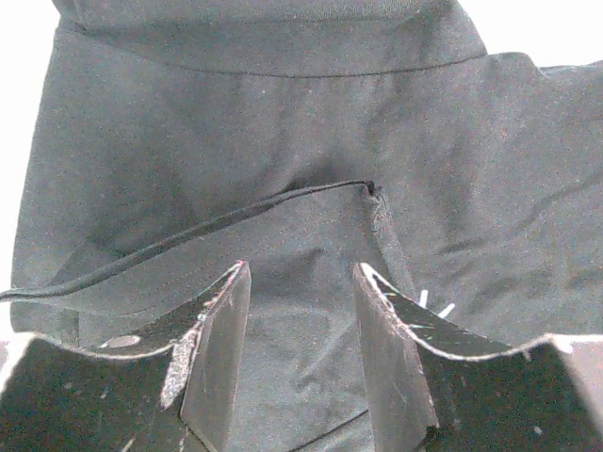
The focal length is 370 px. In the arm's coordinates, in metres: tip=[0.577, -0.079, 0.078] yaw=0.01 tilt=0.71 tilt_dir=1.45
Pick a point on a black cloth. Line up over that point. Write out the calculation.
Black cloth: pixel (283, 142)
Spot straight below the gripper: (291, 247)
Error right in the picture ≈ -0.003 m
Error up in the picture ≈ 0.054 m
Picture right, in the arm's axes = (cos(yaw), sin(yaw)) = (cos(0.01), sin(0.01)) = (1.000, 0.010)
Picture up, in the arm's axes = (-sin(yaw), cos(yaw)) = (-0.010, 1.000)
Move = error right · picture right + error up · picture up = -0.003 · (1.000, 0.010) + 0.054 · (-0.010, 1.000) = (-0.004, 0.054) m
Target = tip + move = (0.577, -0.079) + (-0.004, 0.054) = (0.573, -0.025) m
Length of the move = √((-0.004)² + 0.054²) = 0.054 m
Lined up before the move (within 0.02 m)? 0.054 ≥ 0.02, so no
